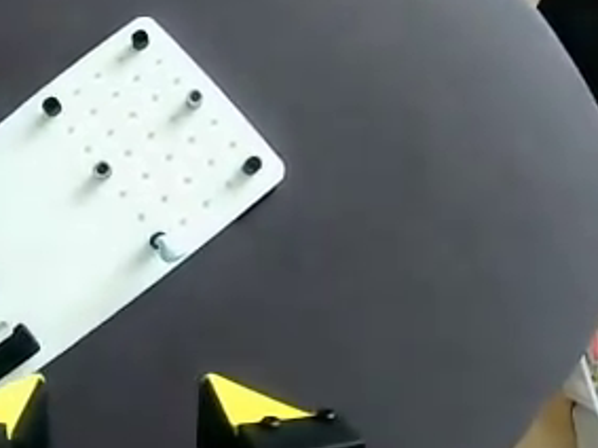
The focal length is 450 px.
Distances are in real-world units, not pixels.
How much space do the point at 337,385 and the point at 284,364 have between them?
0.05 meters

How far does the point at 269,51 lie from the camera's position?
324 mm

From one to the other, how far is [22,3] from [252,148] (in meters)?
0.22

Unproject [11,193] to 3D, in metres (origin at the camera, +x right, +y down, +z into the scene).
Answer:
(-0.192, -0.022, 0.257)

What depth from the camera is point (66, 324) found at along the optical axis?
26.2cm

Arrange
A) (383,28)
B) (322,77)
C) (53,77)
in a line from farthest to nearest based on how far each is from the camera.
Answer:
(383,28) > (322,77) > (53,77)

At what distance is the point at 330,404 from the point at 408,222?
0.15 m

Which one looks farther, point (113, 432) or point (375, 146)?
point (375, 146)

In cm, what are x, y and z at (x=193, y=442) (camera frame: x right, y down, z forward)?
(-6.5, 15.5, 28.5)

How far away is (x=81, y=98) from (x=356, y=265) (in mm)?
230

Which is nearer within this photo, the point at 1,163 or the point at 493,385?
the point at 1,163

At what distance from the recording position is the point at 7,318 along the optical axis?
0.819 feet

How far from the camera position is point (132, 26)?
29.0 centimetres

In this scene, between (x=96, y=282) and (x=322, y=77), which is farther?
(x=322, y=77)

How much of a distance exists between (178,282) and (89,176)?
0.308ft

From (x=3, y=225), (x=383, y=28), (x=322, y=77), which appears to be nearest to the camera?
(x=3, y=225)

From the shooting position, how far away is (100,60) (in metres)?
0.28

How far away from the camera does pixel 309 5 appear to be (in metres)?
0.34

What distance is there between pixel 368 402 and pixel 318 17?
29.9cm

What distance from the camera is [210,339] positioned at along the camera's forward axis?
0.29 metres

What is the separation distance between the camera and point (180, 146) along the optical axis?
292 millimetres

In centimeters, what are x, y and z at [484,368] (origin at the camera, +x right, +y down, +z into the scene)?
(17.3, 12.0, 35.7)

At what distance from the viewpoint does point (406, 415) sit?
1.091 ft
